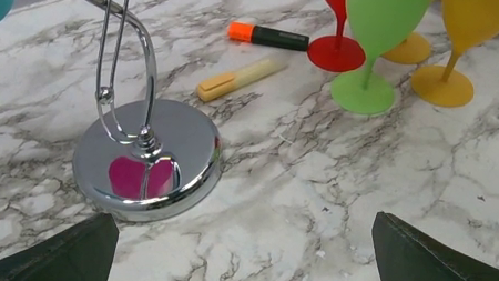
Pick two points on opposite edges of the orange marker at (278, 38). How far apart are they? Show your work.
Physical size: about 10.5 cm
Endpoints: (229, 29), (309, 44)
Apparent size = sqrt((309 - 229)^2 + (44 - 29)^2) = 81 px
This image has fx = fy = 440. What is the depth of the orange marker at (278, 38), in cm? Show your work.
Distance from the camera = focal length * physical size / apparent size = 440 * 10.5 / 81 = 57.0 cm
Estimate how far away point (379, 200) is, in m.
0.42
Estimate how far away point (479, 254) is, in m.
0.38
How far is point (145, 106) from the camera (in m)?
0.41
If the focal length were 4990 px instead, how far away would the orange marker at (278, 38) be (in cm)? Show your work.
Distance from the camera = focal length * physical size / apparent size = 4990 * 10.5 / 81 = 646.9 cm
